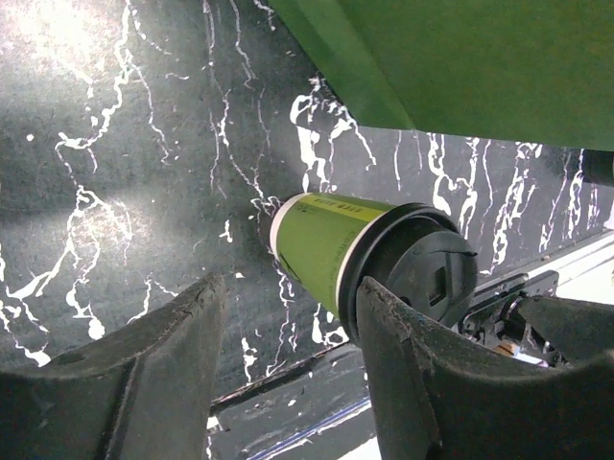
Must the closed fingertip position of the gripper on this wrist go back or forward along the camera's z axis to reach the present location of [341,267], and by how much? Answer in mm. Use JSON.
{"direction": "forward", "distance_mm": 64}

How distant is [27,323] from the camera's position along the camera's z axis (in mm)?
227

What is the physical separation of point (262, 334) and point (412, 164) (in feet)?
0.628

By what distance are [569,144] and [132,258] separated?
0.790ft

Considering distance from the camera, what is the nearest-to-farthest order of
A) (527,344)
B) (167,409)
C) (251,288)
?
(167,409) < (251,288) < (527,344)

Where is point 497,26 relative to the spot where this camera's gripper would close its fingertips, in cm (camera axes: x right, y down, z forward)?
(8.0, -9.8, 1.2)

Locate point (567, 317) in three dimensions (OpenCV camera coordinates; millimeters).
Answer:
(127, 43, 204)

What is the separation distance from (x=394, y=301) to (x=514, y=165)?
0.400m

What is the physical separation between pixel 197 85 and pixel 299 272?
0.420ft

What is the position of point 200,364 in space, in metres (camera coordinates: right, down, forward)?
(-0.029, 0.036, 0.111)

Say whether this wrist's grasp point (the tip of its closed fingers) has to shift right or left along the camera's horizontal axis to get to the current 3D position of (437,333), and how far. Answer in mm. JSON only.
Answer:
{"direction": "right", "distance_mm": 35}

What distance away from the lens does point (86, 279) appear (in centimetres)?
23.8

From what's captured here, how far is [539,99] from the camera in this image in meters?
0.180

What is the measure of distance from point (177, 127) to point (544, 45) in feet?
0.615

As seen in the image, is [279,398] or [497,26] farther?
[279,398]

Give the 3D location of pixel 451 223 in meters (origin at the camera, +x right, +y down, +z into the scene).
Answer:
(0.078, -0.003, 0.228)

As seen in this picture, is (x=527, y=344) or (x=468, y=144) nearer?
(x=468, y=144)

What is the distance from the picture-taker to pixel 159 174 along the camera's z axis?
24.6 centimetres

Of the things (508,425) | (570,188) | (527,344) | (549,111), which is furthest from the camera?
(570,188)

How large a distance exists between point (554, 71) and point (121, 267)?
0.241m

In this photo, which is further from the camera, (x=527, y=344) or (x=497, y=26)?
(x=527, y=344)

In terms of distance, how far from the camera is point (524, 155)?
0.454 metres

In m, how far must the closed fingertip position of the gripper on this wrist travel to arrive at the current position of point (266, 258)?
0.158

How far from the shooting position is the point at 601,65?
14.7cm

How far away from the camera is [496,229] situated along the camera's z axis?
464 millimetres

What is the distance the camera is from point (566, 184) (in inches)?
20.64

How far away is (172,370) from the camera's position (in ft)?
0.281
